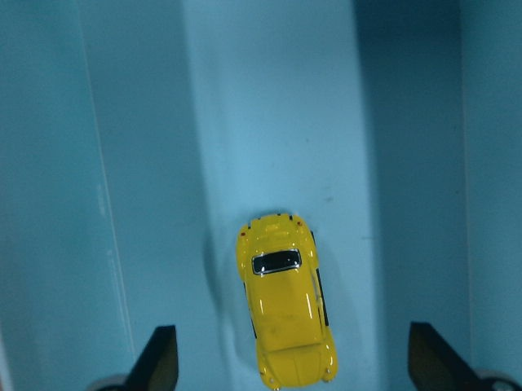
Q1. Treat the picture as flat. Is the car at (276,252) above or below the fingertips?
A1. above

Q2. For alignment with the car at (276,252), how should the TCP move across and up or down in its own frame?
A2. left: 5 millimetres and up: 23 millimetres

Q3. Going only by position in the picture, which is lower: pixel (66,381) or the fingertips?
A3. pixel (66,381)

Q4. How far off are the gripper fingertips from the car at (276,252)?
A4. about 54 millimetres

